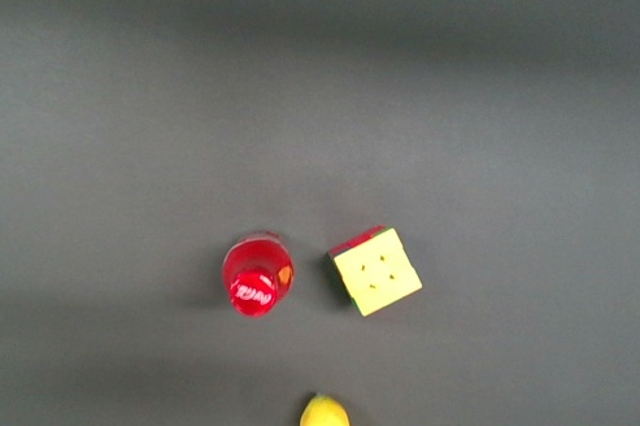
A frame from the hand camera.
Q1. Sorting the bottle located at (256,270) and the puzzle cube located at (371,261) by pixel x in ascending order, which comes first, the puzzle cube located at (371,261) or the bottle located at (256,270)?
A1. the bottle

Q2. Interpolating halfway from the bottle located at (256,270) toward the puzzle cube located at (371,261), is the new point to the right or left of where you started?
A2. right

